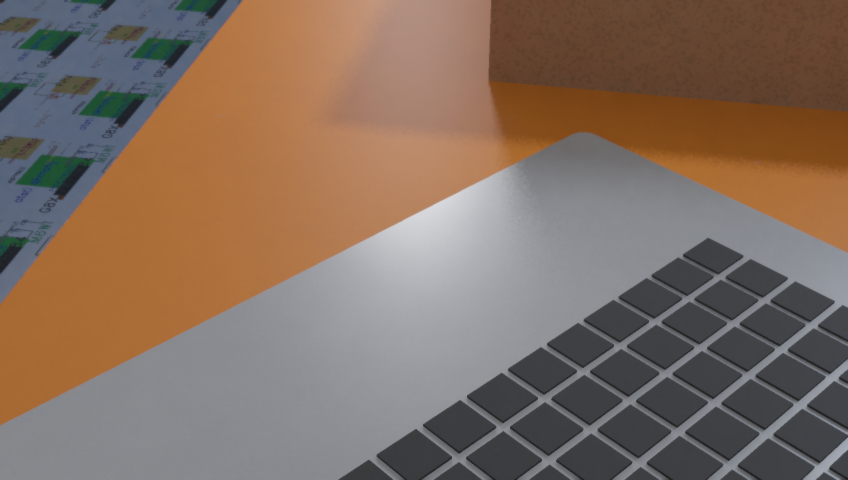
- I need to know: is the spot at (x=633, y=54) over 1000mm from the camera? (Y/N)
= N
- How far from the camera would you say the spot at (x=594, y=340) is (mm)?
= 378
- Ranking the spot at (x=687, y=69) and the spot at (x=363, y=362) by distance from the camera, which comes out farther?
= spot at (x=687, y=69)
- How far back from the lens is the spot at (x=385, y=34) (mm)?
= 612
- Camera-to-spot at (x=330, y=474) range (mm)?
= 329
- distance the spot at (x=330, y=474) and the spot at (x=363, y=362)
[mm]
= 51
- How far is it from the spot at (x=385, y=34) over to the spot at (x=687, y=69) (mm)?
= 168
